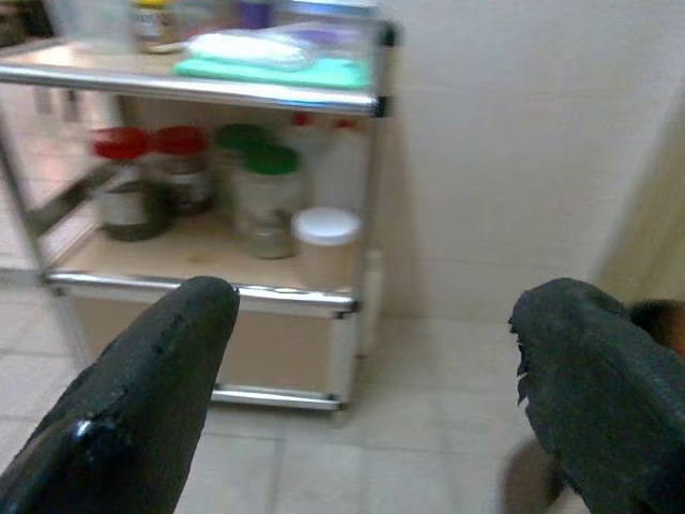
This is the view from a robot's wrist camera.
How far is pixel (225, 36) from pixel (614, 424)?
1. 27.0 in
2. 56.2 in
1. 27.0 in
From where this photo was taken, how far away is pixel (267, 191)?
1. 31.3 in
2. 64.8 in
1. 31.3 in
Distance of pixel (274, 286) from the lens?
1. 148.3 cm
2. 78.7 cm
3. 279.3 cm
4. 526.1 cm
2. 78.7 cm
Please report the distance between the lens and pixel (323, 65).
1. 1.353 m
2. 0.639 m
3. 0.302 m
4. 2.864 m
2. 0.639 m
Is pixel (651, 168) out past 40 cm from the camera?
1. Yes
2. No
1. Yes
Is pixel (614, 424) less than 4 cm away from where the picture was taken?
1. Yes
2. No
2. No
